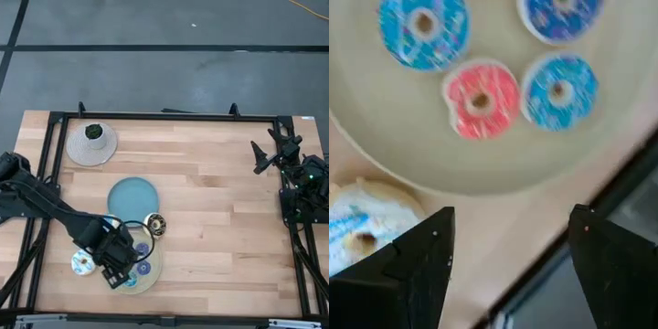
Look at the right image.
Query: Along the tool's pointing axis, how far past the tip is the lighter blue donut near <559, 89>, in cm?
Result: 9 centimeters
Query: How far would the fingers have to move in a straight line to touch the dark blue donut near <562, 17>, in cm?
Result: 12 centimeters
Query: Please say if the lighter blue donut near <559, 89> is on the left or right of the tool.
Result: right
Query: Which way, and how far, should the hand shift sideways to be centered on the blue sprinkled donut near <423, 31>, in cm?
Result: 4 centimeters left
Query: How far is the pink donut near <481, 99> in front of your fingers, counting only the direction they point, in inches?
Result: 3 inches
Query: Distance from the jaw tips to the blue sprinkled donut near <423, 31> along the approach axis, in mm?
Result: 70 millimeters
